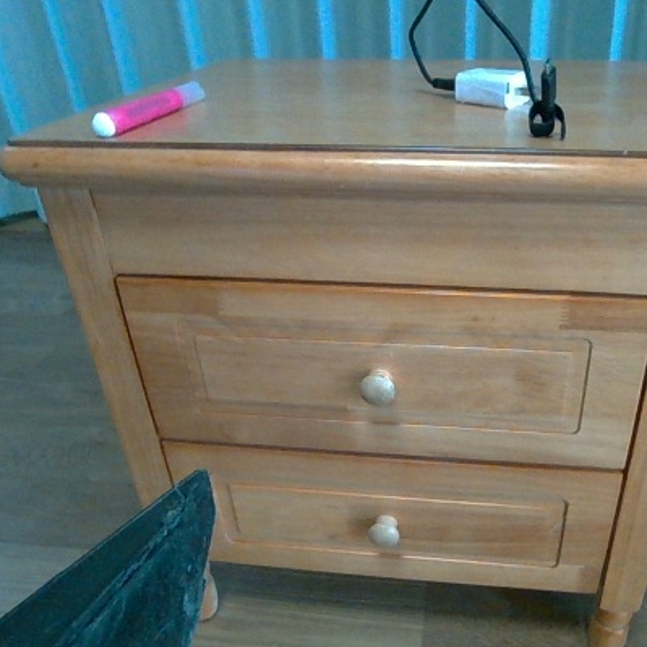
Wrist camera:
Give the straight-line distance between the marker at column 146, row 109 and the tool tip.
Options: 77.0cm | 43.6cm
43.6cm

